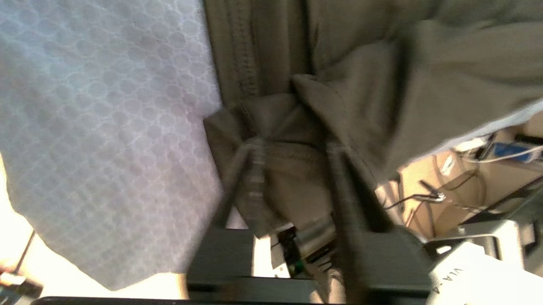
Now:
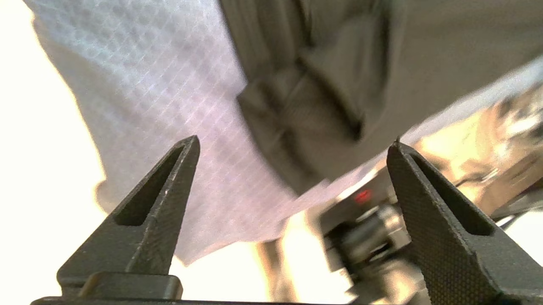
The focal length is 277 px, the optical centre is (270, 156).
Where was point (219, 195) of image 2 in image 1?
[165, 229]
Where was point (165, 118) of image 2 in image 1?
[100, 134]
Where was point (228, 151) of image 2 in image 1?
[185, 182]
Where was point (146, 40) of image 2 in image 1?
[84, 20]
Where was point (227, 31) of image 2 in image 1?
[204, 31]
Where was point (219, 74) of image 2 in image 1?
[184, 88]
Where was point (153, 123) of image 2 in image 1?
[82, 138]
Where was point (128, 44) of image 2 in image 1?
[54, 19]
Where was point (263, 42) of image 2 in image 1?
[251, 55]
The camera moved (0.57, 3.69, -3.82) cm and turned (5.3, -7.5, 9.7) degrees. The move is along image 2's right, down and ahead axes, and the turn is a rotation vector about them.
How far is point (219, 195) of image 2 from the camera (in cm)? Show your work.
In image 1: (165, 229)
Lens distortion: small
With the camera's turn undone = (165, 229) rotated by (-5.3, 7.5, -9.7) degrees = (218, 268)
Shift in y = 268 - 195 = 73 px
Pixels from centre = 268 - 156 = 112 px
Depth = (focal length · move down - pixels from centre · move ahead) / shift = (277 · 3.69 - 112 · (-3.82)) / 73 = (1022.13 - (-427.84)) / 73 = 1449.97 / 73 = 19.9 cm
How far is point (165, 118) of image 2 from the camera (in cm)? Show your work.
In image 1: (100, 134)
Lens distortion: small
With the camera's turn undone = (100, 134) rotated by (-5.3, 7.5, -9.7) degrees = (147, 184)
Shift in y = 184 - 118 = 66 px
Pixels from centre = 184 - 156 = 28 px
Depth = (focal length · move down - pixels from centre · move ahead) / shift = (277 · 3.69 - 28 · (-3.82)) / 66 = (1022.13 - (-106.96)) / 66 = 1129.09 / 66 = 17.1 cm
